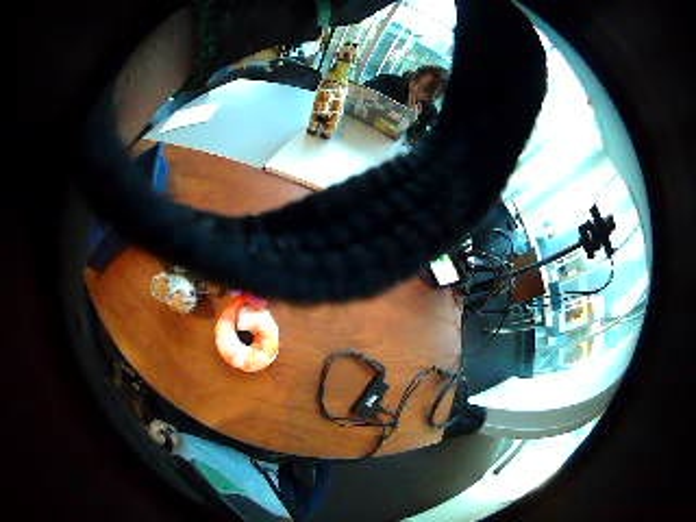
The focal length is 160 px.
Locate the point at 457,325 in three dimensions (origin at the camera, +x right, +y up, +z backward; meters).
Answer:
(0.350, -0.248, -0.461)

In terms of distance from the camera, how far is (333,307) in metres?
0.333

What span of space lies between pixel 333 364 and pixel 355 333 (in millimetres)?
78

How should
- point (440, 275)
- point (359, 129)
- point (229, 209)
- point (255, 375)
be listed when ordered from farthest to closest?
point (359, 129) > point (440, 275) > point (229, 209) > point (255, 375)

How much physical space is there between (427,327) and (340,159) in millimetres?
577

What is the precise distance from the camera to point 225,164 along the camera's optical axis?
346 mm

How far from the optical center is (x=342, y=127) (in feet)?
1.982

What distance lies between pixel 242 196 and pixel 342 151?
14.47 inches

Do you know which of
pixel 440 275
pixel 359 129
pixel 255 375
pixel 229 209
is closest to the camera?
pixel 255 375

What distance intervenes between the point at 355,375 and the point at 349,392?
4.0cm

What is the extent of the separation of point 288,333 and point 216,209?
31.5 cm

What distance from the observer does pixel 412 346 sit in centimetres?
36.5

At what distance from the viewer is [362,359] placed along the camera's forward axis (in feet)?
1.010

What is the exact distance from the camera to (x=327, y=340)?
0.298 m

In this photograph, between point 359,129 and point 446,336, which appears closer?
point 446,336

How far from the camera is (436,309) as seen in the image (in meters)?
0.445

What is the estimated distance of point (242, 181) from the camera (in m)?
0.349

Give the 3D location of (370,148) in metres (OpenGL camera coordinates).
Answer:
(0.071, 0.416, -0.596)

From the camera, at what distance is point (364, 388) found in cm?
28.0

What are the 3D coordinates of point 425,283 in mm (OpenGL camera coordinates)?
(217, -98, -466)

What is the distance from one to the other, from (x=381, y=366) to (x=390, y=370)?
3.3cm

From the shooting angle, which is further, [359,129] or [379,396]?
[359,129]
